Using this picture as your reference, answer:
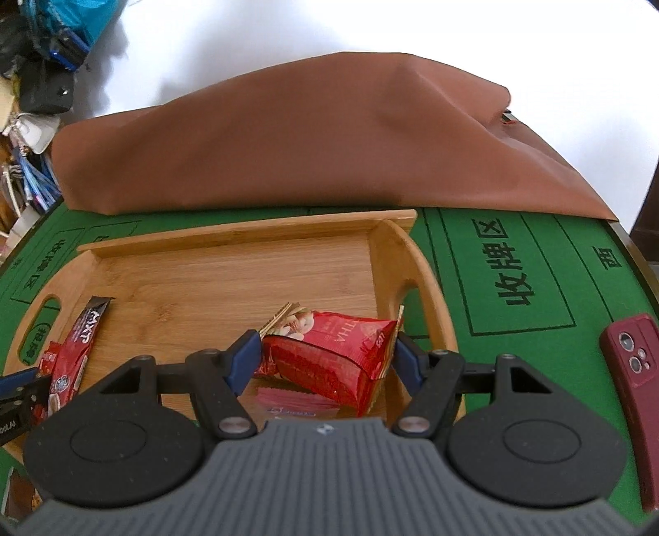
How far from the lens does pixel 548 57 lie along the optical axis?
0.54 metres

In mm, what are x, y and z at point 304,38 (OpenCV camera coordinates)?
(-53, -552, 616)

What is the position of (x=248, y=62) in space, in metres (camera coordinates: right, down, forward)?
(-0.201, -0.520, 0.664)

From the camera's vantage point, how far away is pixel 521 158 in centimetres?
27.2

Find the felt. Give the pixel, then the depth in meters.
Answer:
(515, 289), 0.216 meters

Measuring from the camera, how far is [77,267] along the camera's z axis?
0.26m

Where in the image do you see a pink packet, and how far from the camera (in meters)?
(293, 401), 0.146 meters

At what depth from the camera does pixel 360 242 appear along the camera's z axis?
25.8cm

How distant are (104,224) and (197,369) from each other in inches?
16.57

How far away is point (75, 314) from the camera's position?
0.755ft

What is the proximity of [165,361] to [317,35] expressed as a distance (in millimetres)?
758

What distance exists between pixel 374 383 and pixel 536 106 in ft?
3.05

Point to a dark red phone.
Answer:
(634, 371)

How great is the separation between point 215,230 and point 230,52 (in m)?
0.66

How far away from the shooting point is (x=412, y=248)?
0.21m

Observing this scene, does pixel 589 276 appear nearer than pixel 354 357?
No

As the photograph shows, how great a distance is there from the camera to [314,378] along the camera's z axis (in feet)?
0.42

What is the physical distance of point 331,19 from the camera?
0.58 metres

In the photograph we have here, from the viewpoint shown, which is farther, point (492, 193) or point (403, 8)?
point (403, 8)

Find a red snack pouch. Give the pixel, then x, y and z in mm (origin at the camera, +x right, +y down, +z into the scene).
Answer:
(330, 354), at (2, 39, 125)

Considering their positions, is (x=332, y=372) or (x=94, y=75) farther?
(x=94, y=75)
